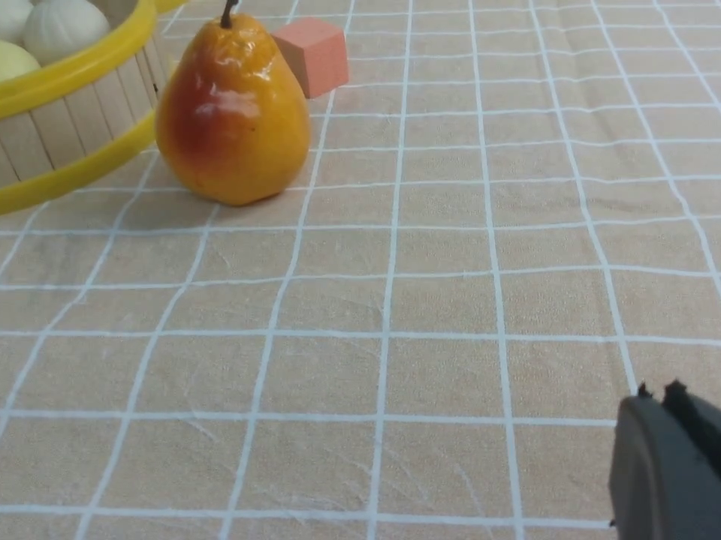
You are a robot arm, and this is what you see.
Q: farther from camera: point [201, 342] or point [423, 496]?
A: Farther: point [201, 342]
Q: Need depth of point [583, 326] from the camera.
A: Around 28.2 cm.
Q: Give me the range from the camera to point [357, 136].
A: About 41.1 cm from the camera.
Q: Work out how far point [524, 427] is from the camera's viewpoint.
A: Roughly 24.7 cm.
